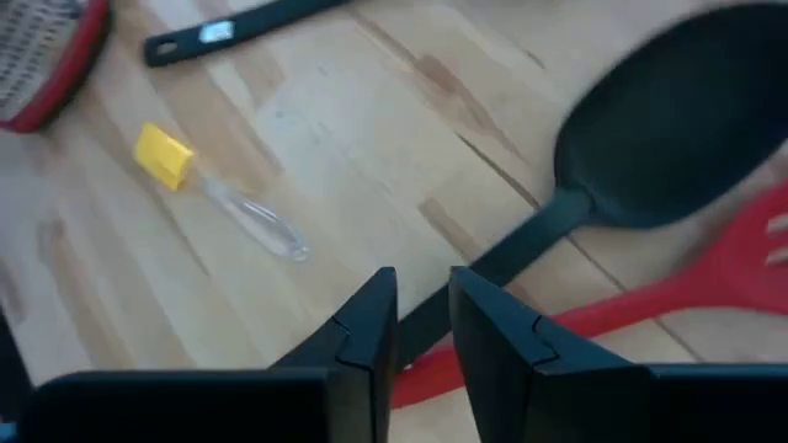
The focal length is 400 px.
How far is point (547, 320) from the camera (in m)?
0.074
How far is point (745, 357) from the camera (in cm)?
16.4
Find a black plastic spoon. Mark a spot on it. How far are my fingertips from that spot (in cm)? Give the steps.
Where the fingertips would meet: at (431, 286), depth ≈ 10.9 cm
Black plastic spoon: at (671, 128), depth ≈ 16.4 cm
Forward = object depth − fingertip depth = 16.4 − 10.9 = 5.5 cm
Right of the fingertips ≈ 10.5 cm
Down from the fingertips ≈ -5.5 cm
Total distance = √(forward² + right² + down²) = √(5.5² + 10.5² + (-5.5)²) = 13.1 cm
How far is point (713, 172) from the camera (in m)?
0.159
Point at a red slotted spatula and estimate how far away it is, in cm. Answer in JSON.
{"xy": [739, 263], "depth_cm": 15.7}
